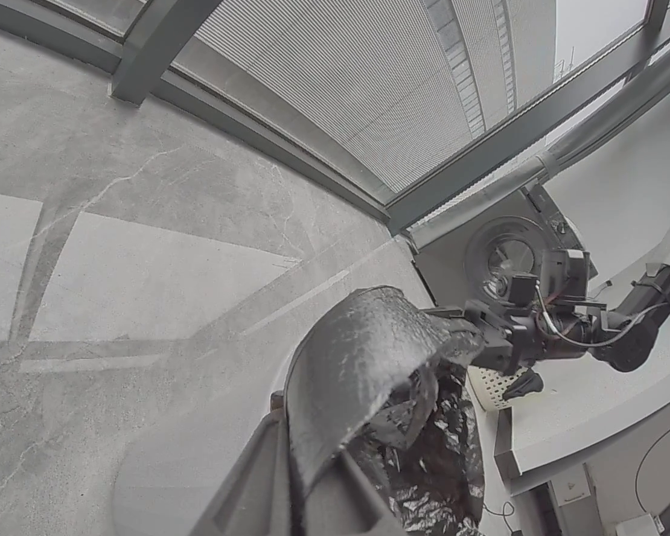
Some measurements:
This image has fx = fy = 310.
Question: Can you measure the point at column 545, row 240 to the point at column 306, row 170, in centimeters? Return JSON.
Answer: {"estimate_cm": 121.6}

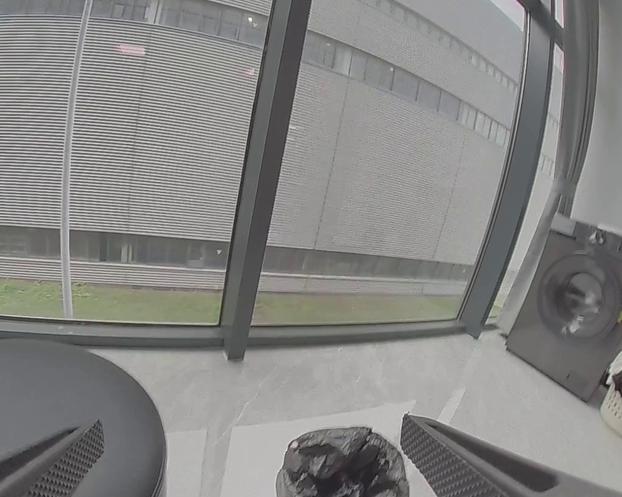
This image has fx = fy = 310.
Question: Can you measure the point at column 256, row 144 to the point at column 177, row 318, in centimeters? Return JSON.
Answer: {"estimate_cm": 69.6}

